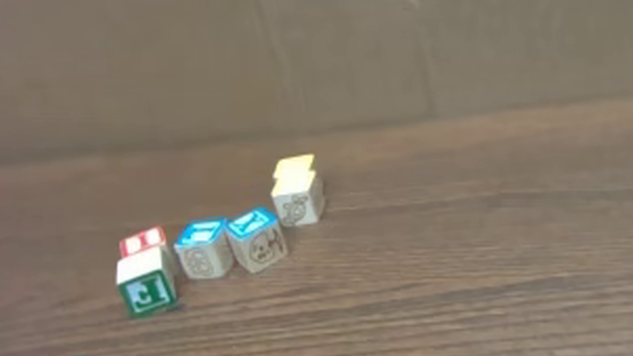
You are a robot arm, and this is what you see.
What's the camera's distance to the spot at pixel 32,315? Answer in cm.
The depth is 53.2 cm.
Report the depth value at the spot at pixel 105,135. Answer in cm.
Maybe 81.3 cm.
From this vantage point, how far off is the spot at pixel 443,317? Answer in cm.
39.0 cm.
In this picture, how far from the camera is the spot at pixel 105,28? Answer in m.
Its depth is about 0.738 m.
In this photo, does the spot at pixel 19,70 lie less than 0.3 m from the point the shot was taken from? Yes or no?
No.
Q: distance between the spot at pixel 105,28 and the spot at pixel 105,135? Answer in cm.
13.1 cm
